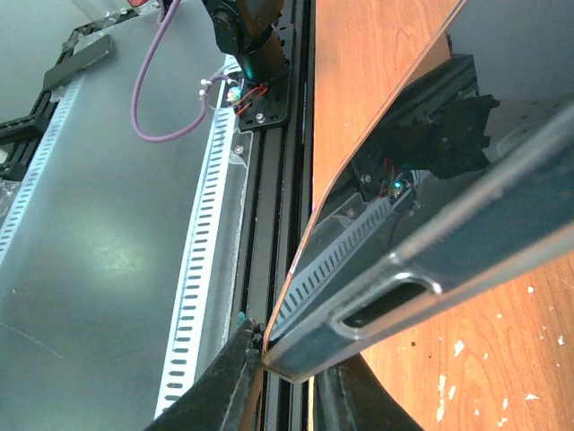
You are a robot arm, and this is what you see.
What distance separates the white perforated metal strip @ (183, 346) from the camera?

Its depth is about 36.3 centimeters.

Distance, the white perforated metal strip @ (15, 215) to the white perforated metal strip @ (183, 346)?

42.3 centimeters or so.

